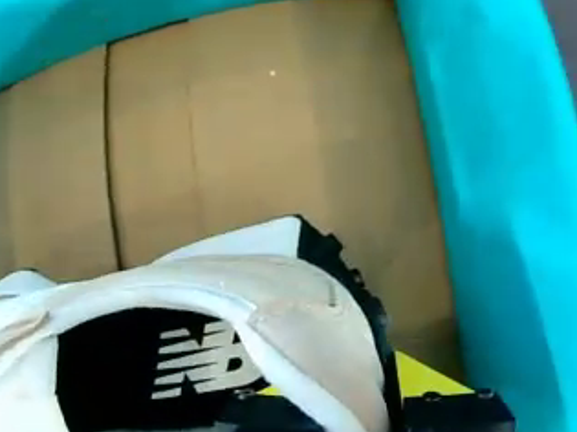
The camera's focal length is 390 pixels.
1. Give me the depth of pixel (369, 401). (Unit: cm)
8.4
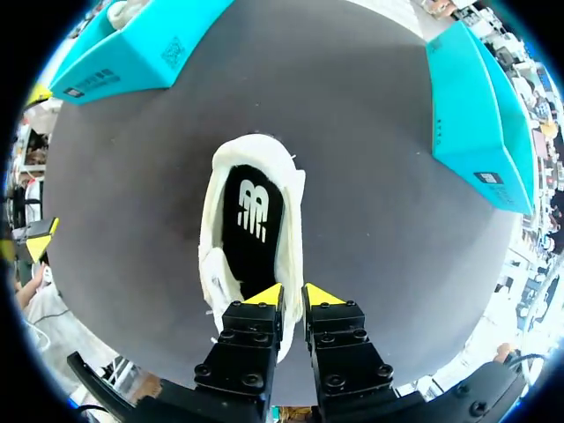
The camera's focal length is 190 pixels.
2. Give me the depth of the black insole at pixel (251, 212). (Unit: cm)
17.5
